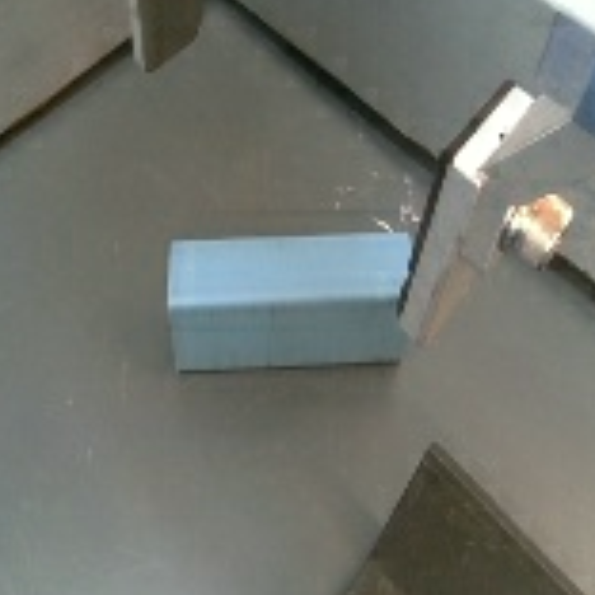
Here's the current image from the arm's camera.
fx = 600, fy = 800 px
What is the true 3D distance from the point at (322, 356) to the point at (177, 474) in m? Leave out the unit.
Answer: 0.072
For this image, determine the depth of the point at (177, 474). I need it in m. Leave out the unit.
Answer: 0.241
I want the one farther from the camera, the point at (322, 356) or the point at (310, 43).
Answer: point at (310, 43)
